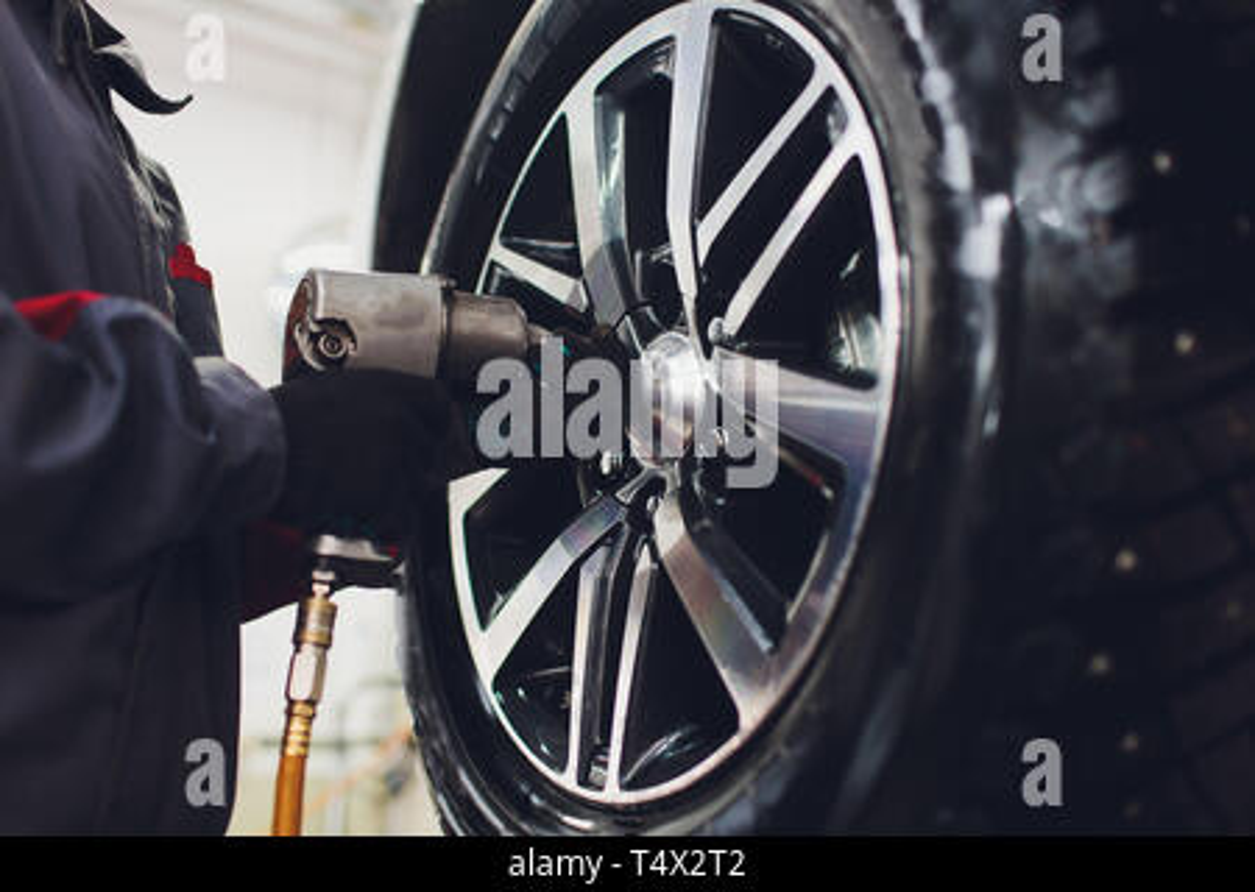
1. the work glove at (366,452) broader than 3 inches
yes
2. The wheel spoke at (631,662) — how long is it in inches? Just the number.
6.1
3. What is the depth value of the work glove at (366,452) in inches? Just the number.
42.3
